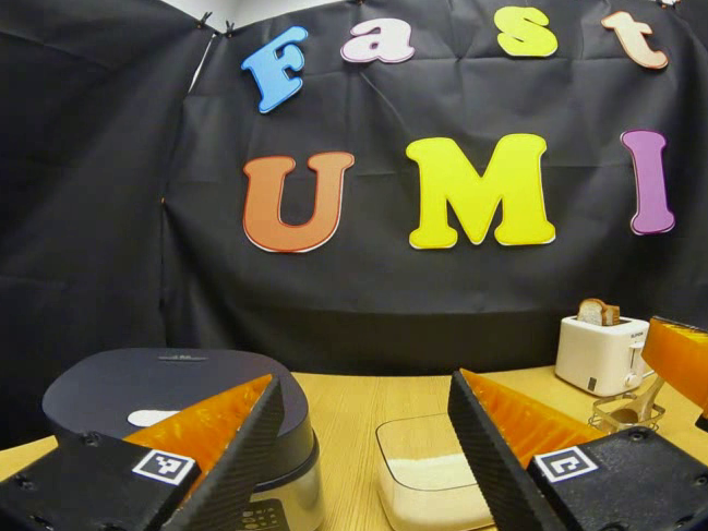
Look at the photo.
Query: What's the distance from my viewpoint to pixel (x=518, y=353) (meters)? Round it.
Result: 0.71 m.
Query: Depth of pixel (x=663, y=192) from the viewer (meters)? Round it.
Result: 0.53 m.
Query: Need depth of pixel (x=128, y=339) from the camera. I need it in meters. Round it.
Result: 0.83 m.
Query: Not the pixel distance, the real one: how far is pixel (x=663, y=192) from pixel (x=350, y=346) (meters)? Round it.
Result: 0.85 m.
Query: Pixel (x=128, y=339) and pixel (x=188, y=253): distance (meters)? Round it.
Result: 0.35 m.
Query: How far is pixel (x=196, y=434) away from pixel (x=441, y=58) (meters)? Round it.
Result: 0.95 m.
